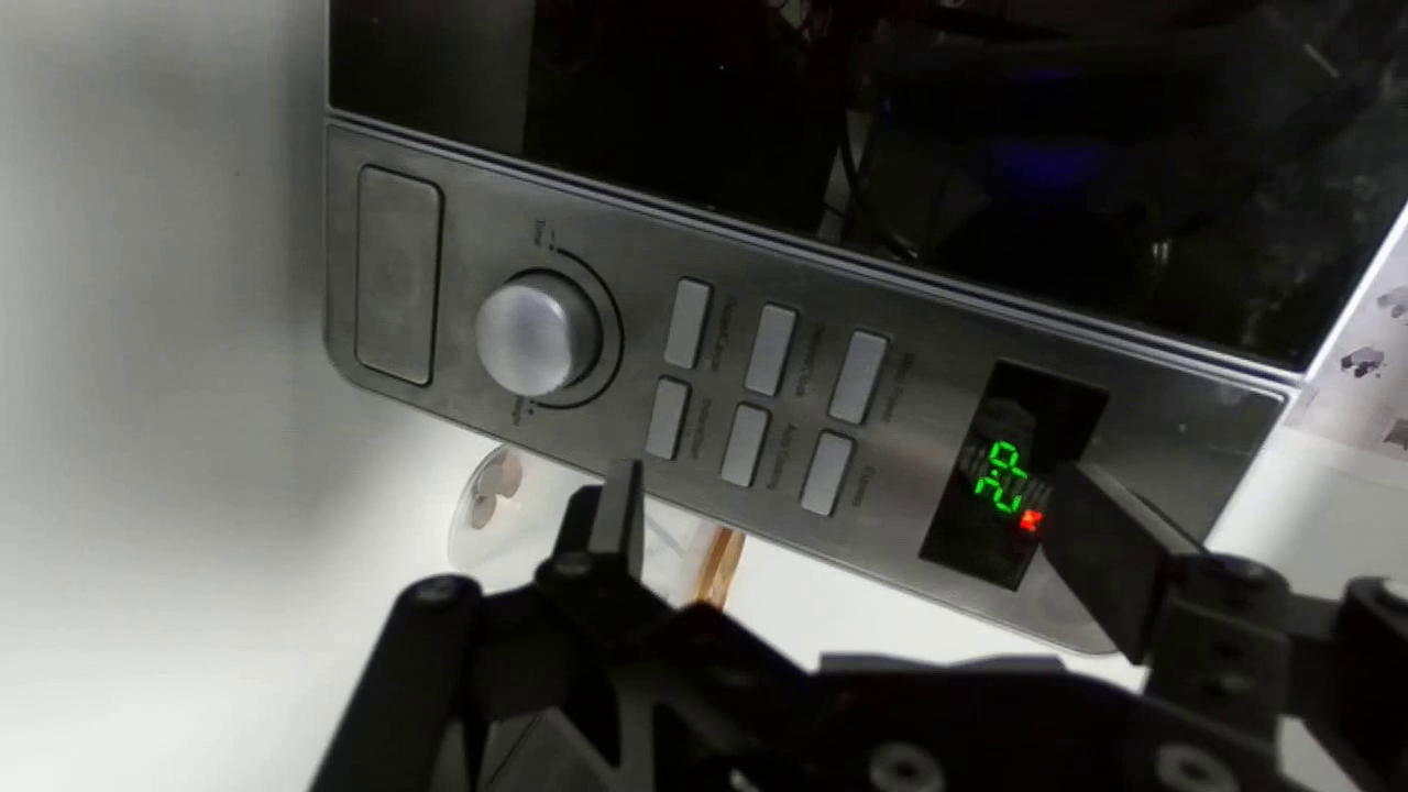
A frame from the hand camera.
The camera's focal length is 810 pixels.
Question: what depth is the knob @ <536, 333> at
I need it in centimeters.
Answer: 21.1 centimeters

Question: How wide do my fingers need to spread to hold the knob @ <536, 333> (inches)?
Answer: 1.4 inches

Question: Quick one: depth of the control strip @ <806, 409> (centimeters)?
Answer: 20.3 centimeters

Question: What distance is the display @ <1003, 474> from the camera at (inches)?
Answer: 7.6 inches

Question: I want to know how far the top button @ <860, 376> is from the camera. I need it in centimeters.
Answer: 19.4 centimeters

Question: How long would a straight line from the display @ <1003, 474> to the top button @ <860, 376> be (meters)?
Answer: 0.041 meters

